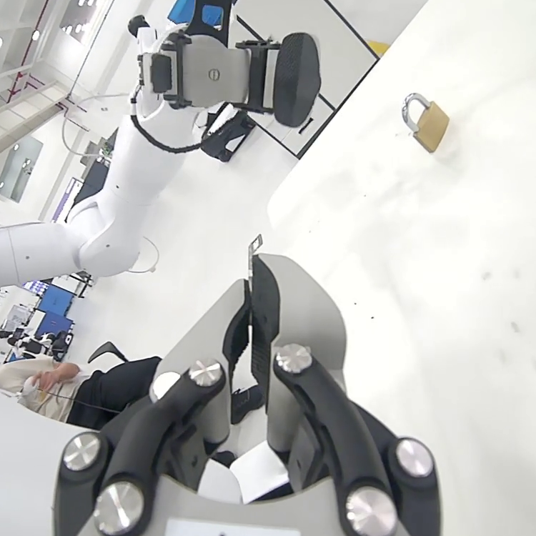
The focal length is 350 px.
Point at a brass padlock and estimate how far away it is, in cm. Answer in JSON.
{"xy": [427, 124], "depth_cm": 37.3}
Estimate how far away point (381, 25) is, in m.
2.225
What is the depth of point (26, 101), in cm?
525.5
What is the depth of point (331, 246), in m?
0.464
